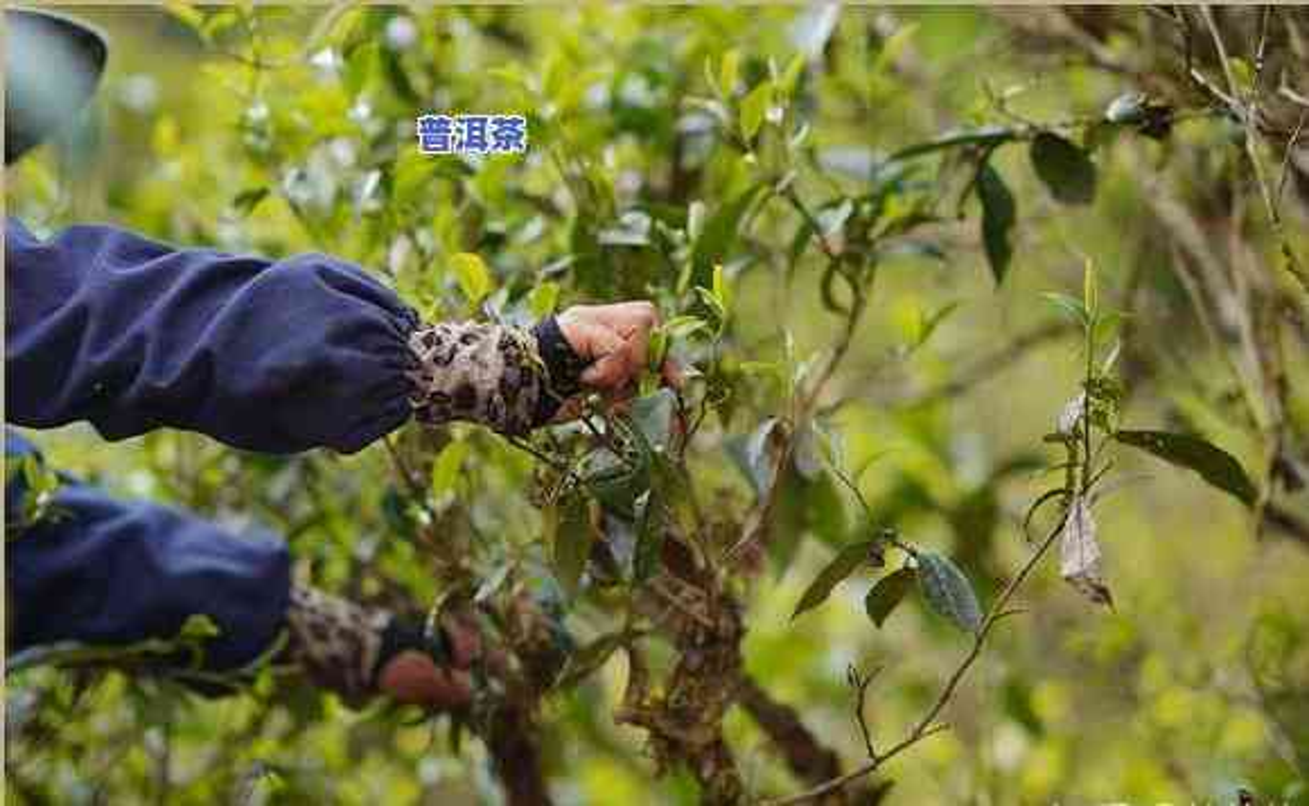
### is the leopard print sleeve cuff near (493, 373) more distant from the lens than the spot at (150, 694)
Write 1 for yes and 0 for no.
0

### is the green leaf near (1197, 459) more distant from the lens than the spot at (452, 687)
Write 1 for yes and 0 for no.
0

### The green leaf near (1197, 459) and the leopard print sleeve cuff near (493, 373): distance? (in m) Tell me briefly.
roughly 0.45 m

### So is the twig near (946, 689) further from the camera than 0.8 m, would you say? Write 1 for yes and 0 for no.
1

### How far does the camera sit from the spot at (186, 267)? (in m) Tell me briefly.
Depth: 1.62 m.

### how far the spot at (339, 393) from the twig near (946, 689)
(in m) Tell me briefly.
Best guess: 0.44 m.

